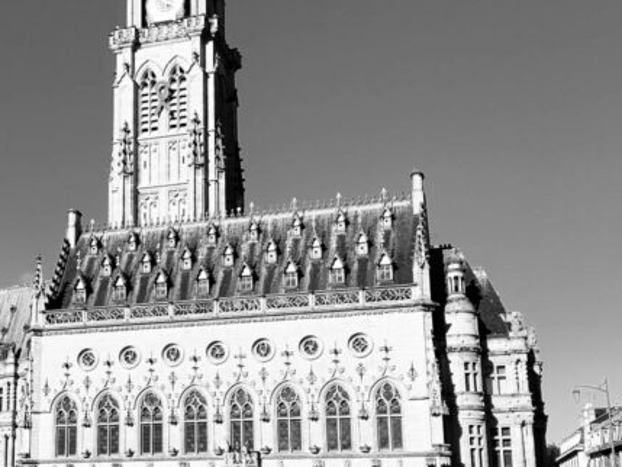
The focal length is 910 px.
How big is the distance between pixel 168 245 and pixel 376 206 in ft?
38.8

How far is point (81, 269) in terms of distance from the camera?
5157 centimetres

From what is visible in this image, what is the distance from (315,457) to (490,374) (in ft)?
34.6

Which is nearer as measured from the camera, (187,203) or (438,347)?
(438,347)

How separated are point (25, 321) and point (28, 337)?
3833 millimetres

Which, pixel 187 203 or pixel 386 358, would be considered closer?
pixel 386 358

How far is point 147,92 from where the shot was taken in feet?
211

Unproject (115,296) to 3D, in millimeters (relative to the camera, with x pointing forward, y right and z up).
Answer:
(49516, -10832, -3481)

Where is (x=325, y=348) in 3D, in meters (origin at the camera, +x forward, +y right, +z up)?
(45.46, 0.65, -5.72)

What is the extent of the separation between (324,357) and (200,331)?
6.55m

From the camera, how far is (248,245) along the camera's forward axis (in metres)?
50.6

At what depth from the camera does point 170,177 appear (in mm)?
61508

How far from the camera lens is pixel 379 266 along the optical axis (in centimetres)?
4763

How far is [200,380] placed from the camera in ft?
151

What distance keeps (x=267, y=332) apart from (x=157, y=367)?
608 centimetres

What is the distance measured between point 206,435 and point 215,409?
1390 millimetres

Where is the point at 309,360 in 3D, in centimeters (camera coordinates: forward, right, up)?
(4549, -13, -631)

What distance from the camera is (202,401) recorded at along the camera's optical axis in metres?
45.9

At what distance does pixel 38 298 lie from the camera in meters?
48.5

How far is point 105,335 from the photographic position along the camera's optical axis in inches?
1873

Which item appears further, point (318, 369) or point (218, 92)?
point (218, 92)
